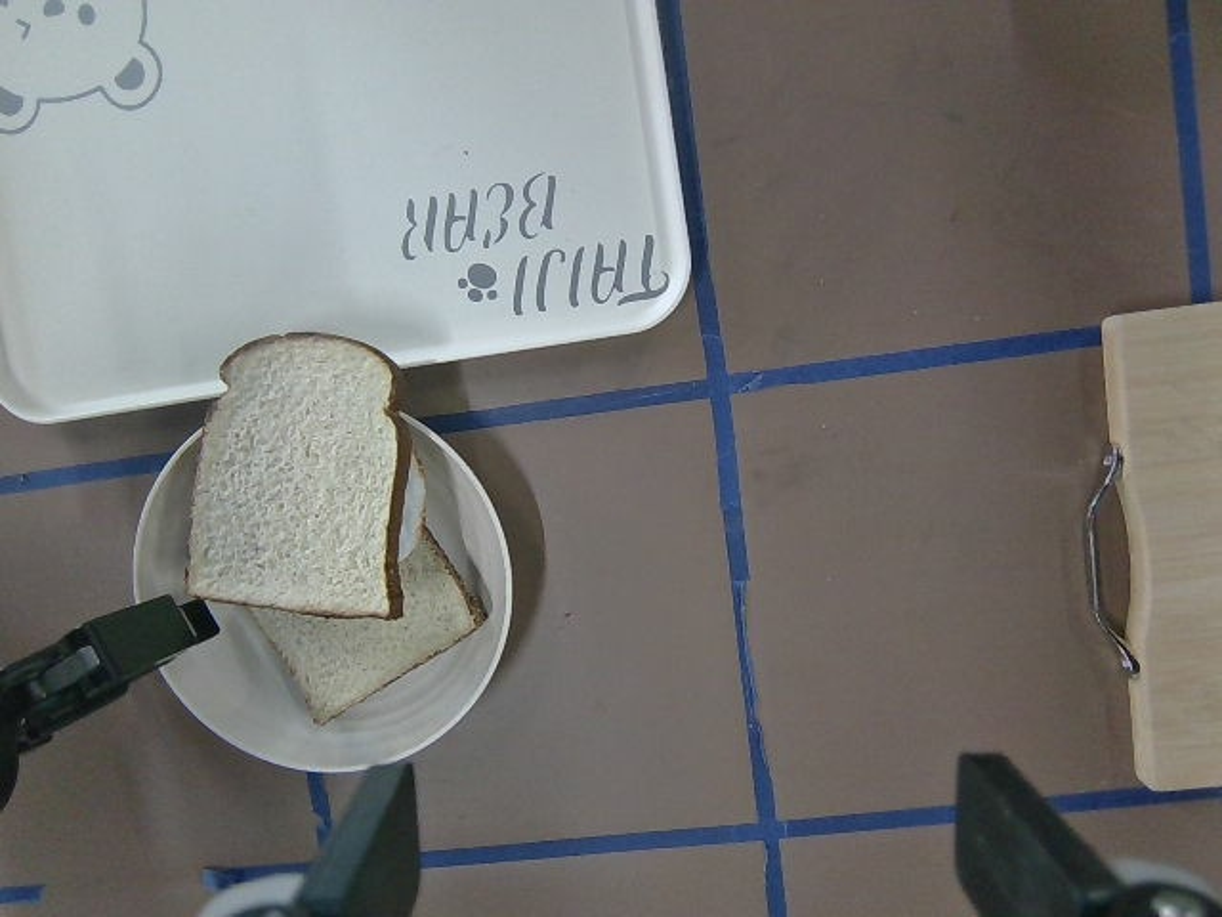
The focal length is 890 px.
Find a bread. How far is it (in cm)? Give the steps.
Position in the image: (308, 438)
Edges: (294, 609), (307, 335)
Apparent size = sqrt((307 - 294)**2 + (609 - 335)**2) = 274 px
True size ~ 13.2 cm
Distance from the camera = focal length * true size / apparent size = 890 * 13.2 / 274 = 42.9 cm
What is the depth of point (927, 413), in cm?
44.7
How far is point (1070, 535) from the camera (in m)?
0.448
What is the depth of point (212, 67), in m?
0.457
